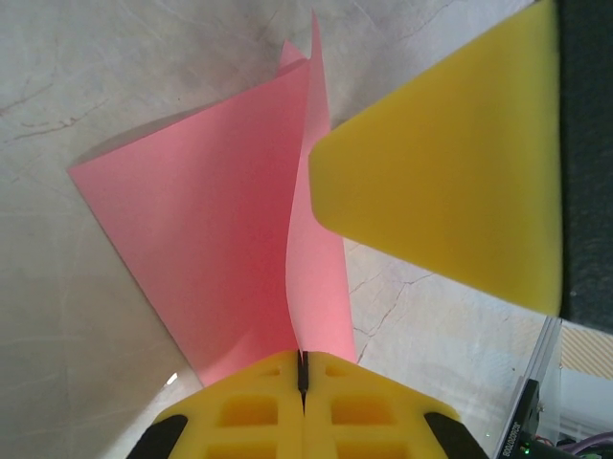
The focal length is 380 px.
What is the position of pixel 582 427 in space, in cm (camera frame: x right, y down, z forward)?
(50.0, 35.0, 66.1)

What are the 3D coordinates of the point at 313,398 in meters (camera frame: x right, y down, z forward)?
(0.002, 0.030, 0.067)

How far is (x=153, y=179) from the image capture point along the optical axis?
86 mm

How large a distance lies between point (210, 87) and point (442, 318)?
19.1 centimetres

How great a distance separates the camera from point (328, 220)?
0.213 ft

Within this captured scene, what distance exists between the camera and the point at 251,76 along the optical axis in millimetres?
105

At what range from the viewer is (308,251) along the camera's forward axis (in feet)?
0.423

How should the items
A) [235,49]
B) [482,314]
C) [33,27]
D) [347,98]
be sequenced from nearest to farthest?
[33,27] → [235,49] → [347,98] → [482,314]

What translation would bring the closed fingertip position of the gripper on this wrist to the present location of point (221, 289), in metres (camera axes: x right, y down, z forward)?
(-0.022, -0.019, 0.010)

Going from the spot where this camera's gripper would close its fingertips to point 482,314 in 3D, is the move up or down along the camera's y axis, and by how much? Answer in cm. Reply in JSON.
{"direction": "down", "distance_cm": 2.8}

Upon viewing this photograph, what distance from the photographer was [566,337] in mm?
624

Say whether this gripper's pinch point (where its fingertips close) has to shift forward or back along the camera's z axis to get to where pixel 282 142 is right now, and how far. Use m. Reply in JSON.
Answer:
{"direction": "forward", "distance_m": 0.022}

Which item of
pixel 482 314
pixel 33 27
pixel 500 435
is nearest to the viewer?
pixel 33 27

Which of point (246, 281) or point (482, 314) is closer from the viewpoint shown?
point (246, 281)

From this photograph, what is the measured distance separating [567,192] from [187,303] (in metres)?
0.083

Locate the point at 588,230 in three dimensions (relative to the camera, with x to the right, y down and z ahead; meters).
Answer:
(0.032, 0.000, 0.041)

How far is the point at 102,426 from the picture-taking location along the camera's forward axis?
0.082 metres

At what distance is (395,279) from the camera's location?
176mm

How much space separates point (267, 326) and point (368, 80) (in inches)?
3.96

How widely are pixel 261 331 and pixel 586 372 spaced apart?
0.736 metres

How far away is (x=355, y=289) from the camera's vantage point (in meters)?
0.152

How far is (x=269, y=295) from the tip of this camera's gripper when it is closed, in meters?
0.030

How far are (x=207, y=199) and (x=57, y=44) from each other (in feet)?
0.144

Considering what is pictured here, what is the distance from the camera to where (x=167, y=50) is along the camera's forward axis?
0.086 metres

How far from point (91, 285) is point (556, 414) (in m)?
0.793

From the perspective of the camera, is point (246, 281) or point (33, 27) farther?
point (246, 281)

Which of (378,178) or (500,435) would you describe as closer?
(378,178)
